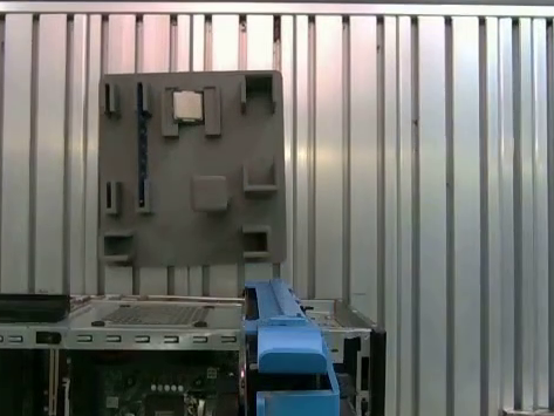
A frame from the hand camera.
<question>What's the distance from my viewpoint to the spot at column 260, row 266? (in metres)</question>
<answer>0.527 m</answer>
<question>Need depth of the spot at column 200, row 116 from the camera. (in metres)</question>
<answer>0.517 m</answer>
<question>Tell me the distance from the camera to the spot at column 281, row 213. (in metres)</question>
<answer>0.527 m</answer>
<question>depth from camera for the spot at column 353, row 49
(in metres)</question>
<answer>0.549 m</answer>
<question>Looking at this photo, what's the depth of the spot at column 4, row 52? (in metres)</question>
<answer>0.527 m</answer>
